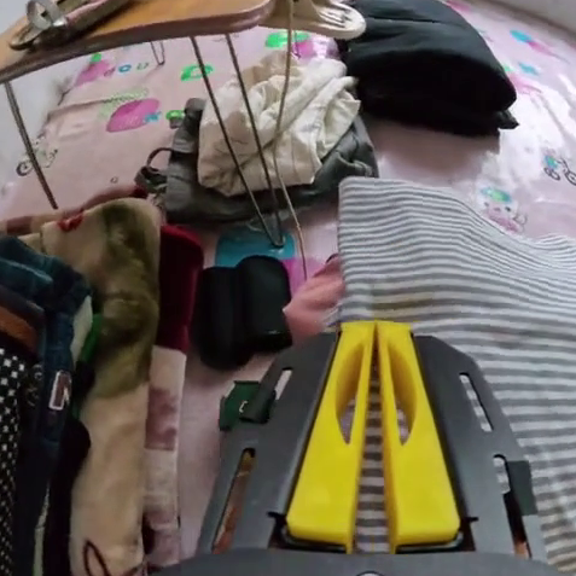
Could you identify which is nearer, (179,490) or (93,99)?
(179,490)

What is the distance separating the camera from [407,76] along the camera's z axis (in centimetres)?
65.2

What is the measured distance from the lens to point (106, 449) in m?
0.316

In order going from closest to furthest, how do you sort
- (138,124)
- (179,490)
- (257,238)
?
(179,490), (257,238), (138,124)

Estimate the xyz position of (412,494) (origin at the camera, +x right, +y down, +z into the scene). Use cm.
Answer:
(2.5, 4.3, 6.0)

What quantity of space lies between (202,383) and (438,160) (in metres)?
0.667

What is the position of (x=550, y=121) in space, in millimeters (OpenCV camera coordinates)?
(780, -561, 798)

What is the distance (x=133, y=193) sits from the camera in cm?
44.8

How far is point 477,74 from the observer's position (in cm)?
60.6

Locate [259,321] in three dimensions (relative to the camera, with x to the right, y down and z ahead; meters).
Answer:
(-0.043, 0.049, 0.507)

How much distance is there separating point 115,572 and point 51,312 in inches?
10.67

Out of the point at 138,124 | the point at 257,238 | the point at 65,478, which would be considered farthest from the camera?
the point at 138,124

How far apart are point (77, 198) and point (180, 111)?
0.327 metres

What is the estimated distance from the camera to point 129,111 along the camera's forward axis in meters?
0.839

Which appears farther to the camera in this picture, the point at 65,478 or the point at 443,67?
the point at 443,67

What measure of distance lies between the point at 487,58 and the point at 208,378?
88.8 centimetres

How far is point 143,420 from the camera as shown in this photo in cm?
36.1

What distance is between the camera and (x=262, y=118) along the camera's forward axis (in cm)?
54.8

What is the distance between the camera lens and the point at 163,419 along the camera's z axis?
0.432 metres

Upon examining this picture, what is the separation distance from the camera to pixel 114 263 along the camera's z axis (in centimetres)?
40.2

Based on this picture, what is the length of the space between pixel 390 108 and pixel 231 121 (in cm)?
39.2

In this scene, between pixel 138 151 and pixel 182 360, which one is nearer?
pixel 182 360

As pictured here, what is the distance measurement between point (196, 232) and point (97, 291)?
24.8 cm
